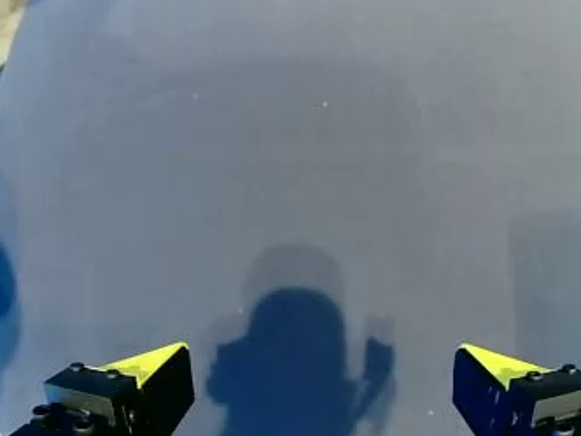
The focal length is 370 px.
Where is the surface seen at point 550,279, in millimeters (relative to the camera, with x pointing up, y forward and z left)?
(-53, 254, -220)

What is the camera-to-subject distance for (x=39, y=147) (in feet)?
0.941

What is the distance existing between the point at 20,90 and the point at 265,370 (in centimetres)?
37.0

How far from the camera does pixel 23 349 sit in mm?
256

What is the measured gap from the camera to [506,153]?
27.3 cm

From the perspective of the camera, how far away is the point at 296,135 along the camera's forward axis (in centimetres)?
28.0

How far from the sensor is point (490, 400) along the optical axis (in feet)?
0.254

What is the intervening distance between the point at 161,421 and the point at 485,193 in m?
0.277

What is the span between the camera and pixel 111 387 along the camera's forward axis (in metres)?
0.069

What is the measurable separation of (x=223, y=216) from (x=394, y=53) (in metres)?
0.201

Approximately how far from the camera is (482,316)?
0.828ft

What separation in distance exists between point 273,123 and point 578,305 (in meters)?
0.311

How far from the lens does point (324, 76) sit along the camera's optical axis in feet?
0.945

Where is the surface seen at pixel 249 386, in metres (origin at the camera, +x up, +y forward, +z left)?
(-0.123, 0.250, 0.032)

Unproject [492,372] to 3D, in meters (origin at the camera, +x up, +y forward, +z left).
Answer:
(-0.041, 0.079, -0.052)

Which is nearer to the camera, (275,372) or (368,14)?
(275,372)

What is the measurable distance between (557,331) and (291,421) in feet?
0.773

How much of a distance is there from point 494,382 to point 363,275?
0.184 m

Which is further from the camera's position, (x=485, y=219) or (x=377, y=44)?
(x=377, y=44)

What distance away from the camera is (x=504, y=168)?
27.1 centimetres
